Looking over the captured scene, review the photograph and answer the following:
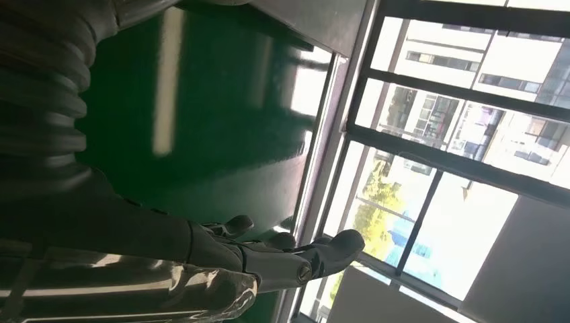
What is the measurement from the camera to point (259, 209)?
2.208 feet

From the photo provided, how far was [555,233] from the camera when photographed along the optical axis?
1.895 meters
